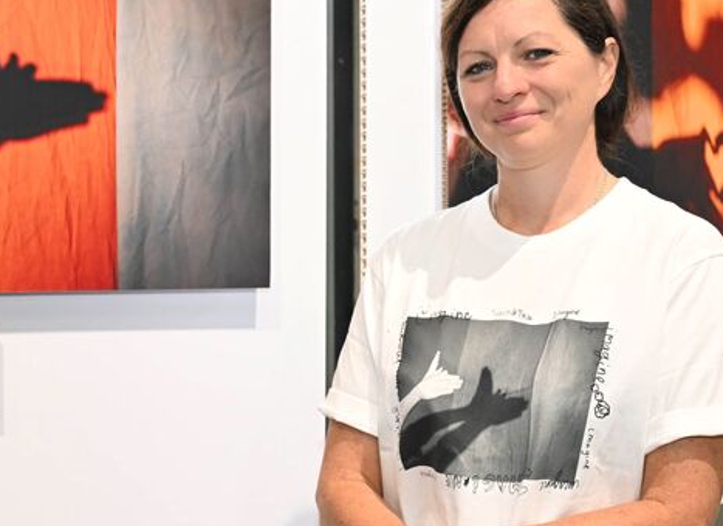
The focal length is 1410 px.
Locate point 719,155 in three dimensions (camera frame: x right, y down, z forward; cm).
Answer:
(73, -22, 285)

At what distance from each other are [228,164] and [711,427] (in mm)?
1087

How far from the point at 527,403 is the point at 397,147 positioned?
0.99 meters

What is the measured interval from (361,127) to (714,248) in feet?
3.21

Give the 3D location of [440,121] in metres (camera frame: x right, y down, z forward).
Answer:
(0.14, -0.26, 2.57)

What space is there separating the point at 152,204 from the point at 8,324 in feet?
1.00

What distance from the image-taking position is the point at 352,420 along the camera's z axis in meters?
1.80

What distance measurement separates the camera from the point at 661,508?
1589mm

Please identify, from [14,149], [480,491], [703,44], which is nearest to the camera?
[480,491]

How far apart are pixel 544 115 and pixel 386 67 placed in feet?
2.85

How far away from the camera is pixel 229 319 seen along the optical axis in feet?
7.93

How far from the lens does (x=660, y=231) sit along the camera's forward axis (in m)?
1.66

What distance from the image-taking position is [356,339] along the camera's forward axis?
6.03ft

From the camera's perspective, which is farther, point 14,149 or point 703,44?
point 703,44

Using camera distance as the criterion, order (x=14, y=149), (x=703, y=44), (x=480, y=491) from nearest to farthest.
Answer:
(x=480, y=491) < (x=14, y=149) < (x=703, y=44)

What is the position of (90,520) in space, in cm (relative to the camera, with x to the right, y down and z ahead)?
(-44, 42, 229)

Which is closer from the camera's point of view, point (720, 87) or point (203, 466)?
point (203, 466)

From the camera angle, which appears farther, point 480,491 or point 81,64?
point 81,64

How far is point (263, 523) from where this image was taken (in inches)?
96.0

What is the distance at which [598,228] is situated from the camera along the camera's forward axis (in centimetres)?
169

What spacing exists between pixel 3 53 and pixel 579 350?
1093mm

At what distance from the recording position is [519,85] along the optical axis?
1688 mm

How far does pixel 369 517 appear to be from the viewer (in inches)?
67.6
